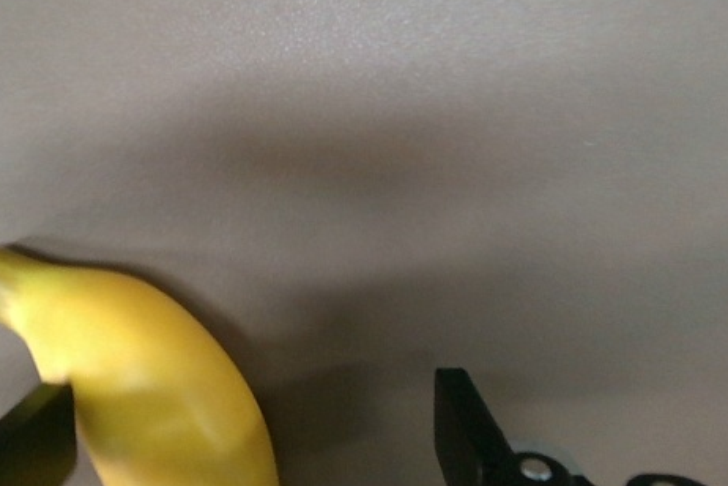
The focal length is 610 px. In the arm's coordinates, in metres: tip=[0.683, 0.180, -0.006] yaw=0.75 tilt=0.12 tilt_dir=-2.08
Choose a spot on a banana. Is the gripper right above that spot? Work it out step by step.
Banana: at (158, 392)
Spot straight below the gripper: (258, 384)
Error right in the image ≈ -0.021 m
Error up in the image ≈ 0.007 m
Image right, in the arm's axes = (cos(yaw), sin(yaw)) = (cos(0.75), sin(0.75)) = (0.732, 0.682)
Image up, in the arm's axes = (-sin(yaw), cos(yaw)) = (-0.682, 0.732)
Move = error right × image right + error up × image up = -0.021 × (0.732, 0.682) + 0.007 × (-0.682, 0.732) = (-0.020, -0.009) m
Goal = tip + move = (0.683, 0.180) + (-0.020, -0.009) = (0.663, 0.171) m
Length of the move = √((-0.020)² + (-0.009)²) = 0.022 m
Lined up (within 0.02 m)? 0.022 ≥ 0.02, so no
